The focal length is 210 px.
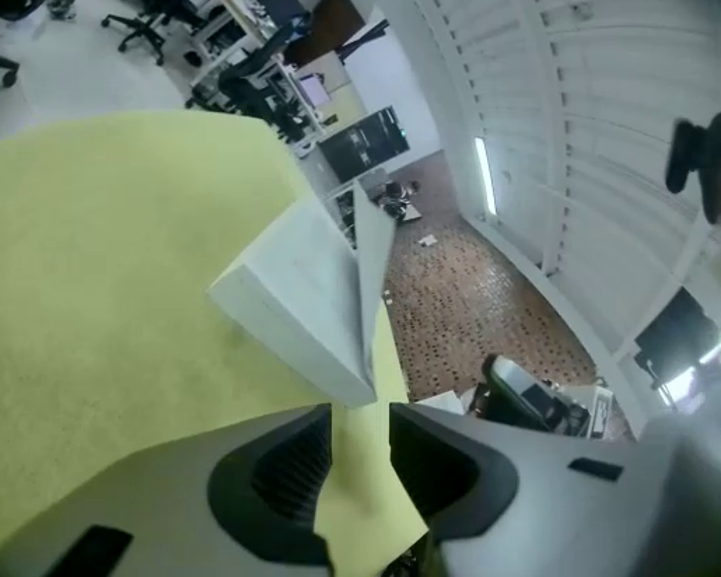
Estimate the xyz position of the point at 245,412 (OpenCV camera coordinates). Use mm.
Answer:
(-73, 78, 112)

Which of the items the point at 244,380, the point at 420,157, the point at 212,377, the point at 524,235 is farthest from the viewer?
the point at 420,157

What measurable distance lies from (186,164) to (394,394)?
48.1cm

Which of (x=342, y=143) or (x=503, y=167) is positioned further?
(x=342, y=143)

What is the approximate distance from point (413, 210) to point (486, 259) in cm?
267.0

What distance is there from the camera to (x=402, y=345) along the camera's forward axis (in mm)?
2950

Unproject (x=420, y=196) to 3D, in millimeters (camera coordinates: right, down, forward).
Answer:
(1722, -2642, 5741)

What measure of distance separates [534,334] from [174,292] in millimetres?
3062

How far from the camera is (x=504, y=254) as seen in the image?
312.7cm

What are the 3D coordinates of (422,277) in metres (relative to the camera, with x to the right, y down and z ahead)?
(1.084, -0.189, 3.658)

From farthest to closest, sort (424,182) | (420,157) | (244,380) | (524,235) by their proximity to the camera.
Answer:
(420,157)
(424,182)
(524,235)
(244,380)

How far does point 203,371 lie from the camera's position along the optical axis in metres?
0.099

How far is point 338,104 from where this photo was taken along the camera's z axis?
4184 mm

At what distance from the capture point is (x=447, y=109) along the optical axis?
2.768m

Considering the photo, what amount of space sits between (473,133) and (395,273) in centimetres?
280.4

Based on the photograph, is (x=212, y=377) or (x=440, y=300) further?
(x=440, y=300)

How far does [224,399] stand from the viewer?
0.103 meters

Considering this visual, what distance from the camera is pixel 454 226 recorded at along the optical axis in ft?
13.788

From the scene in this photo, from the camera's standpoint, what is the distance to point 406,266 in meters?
4.048

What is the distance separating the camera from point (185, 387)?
8.6 centimetres

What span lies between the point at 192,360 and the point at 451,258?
398.4 cm

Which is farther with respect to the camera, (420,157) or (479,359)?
(420,157)

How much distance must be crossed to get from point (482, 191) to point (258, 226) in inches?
173.68
